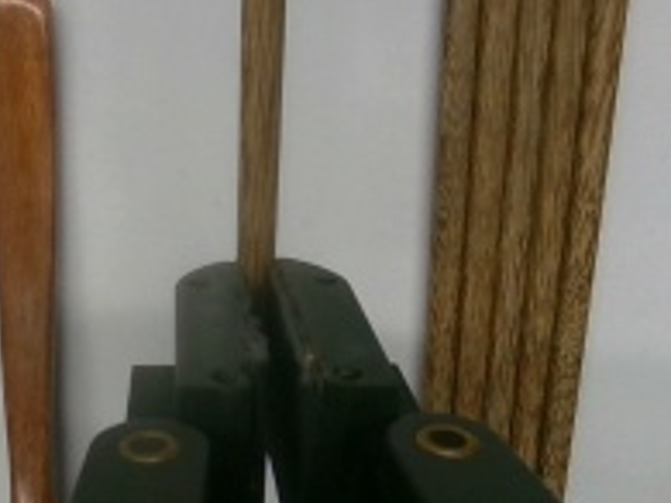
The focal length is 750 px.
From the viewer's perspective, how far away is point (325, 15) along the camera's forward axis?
152 millimetres

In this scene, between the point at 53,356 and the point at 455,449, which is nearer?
the point at 455,449

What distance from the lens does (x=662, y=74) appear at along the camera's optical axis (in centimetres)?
16.1

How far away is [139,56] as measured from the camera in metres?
0.15

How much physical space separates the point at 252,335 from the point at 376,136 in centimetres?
7.4

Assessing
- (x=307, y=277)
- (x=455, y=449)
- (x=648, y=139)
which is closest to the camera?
(x=455, y=449)

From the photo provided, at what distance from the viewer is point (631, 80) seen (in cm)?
16.1

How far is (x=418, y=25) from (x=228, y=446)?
4.07 inches

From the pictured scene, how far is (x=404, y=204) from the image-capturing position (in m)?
0.16

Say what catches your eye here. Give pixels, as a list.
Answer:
- single thin wooden chopstick (259, 63)

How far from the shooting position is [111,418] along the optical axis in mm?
151

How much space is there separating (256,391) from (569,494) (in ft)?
0.35

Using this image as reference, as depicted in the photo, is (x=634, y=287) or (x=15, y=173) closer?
(x=15, y=173)

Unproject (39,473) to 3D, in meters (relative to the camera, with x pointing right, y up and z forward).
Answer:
(-0.060, -0.045, 0.143)

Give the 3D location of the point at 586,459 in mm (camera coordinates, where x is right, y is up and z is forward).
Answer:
(50, -43, 165)

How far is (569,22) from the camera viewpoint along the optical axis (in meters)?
0.15

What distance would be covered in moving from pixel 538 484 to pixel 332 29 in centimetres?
10.6

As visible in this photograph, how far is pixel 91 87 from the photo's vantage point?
14.6 cm
